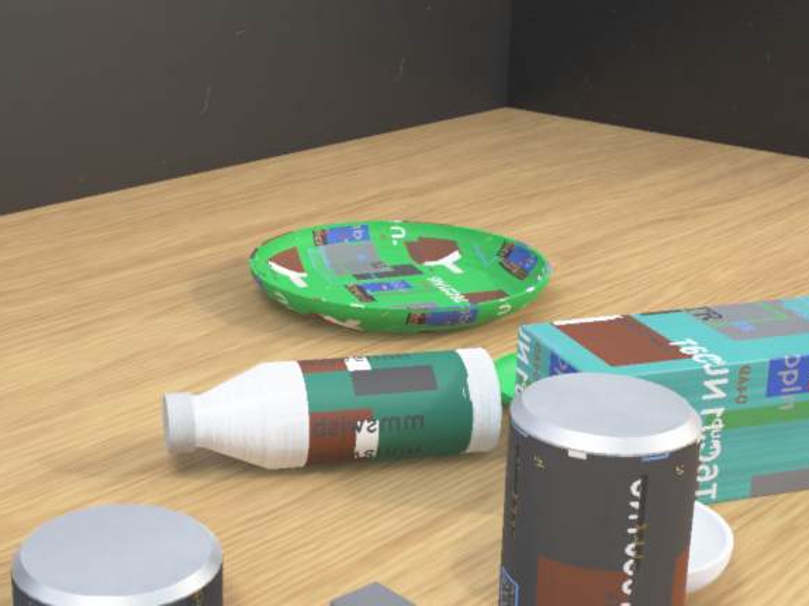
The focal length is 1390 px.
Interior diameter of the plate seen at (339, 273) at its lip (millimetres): 203mm
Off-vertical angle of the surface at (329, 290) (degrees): 90°
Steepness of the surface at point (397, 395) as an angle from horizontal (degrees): 55°
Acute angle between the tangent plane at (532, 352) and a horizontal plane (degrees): 90°
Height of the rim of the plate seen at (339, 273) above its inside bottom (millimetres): 23mm
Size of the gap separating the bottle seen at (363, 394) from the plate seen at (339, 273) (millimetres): 121mm
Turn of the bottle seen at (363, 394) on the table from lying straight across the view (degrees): 16°
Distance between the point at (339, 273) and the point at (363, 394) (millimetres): 330mm
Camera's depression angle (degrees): 19°
